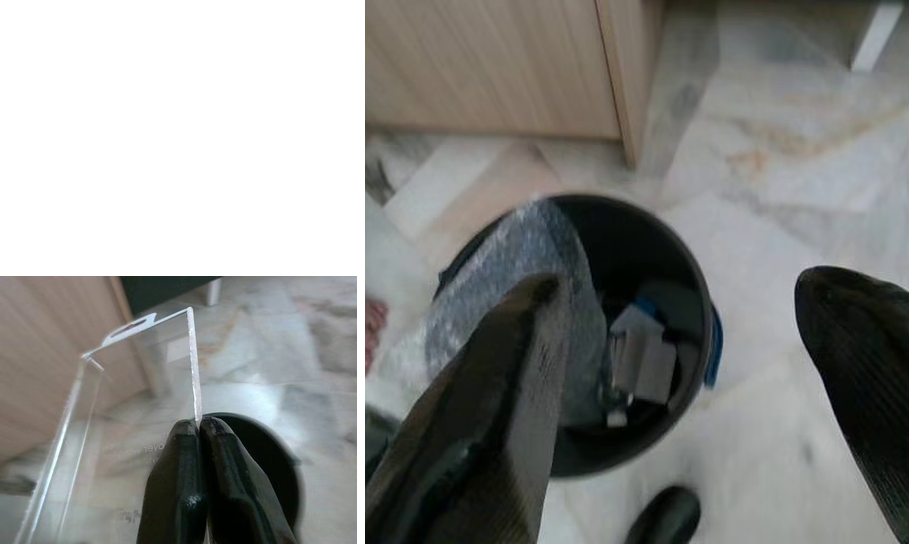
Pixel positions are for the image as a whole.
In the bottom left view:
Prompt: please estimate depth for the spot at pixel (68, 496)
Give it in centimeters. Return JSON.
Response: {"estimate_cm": 12.5}

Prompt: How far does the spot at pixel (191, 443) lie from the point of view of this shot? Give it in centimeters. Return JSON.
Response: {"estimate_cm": 6.9}

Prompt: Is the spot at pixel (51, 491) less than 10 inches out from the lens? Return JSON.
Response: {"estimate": true}

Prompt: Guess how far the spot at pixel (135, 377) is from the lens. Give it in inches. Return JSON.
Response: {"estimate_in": 7.1}

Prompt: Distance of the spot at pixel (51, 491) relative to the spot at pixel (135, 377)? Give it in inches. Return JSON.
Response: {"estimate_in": 3.8}

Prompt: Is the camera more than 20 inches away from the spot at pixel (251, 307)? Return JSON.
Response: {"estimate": true}

